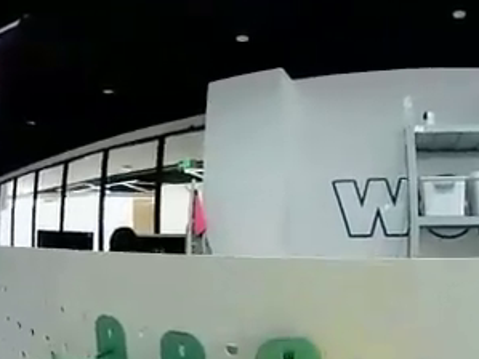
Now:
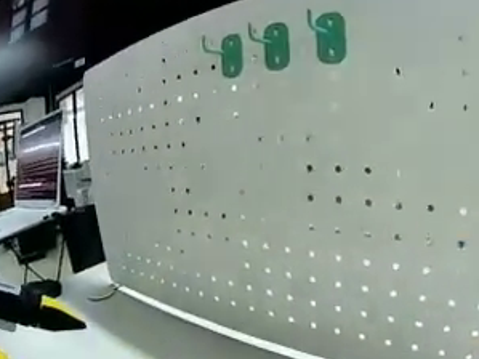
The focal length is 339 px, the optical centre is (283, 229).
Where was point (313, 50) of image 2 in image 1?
out of view
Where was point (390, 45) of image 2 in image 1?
out of view
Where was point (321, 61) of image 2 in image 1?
out of view
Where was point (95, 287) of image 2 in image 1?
out of view
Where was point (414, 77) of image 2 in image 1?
out of view
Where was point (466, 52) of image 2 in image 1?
out of view
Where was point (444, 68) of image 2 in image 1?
out of view
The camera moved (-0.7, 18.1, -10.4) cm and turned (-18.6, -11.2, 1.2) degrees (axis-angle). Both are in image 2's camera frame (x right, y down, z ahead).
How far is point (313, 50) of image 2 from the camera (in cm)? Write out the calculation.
Same point in image 1: out of view, so can't triangulate
Depth by eye ≈ 25.4 cm
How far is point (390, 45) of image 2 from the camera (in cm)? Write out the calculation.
Same point in image 1: out of view, so can't triangulate
Depth by eye ≈ 22.1 cm
